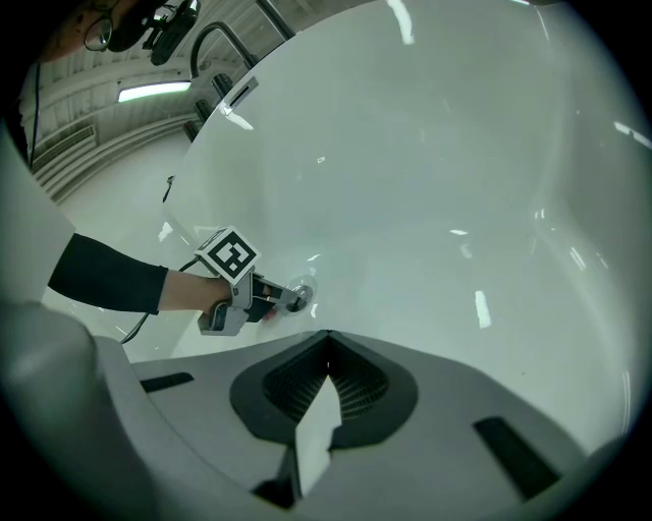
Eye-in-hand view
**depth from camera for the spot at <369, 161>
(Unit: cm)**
25.0 cm.

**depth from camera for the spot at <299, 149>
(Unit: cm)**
26.7 cm.

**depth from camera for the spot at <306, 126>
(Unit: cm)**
23.6 cm.

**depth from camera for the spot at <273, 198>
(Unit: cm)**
35.2 cm.

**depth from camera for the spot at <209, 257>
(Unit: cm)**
17.3 cm.

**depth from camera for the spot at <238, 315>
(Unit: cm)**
21.0 cm.

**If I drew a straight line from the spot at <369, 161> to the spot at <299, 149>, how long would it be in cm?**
14.0 cm.

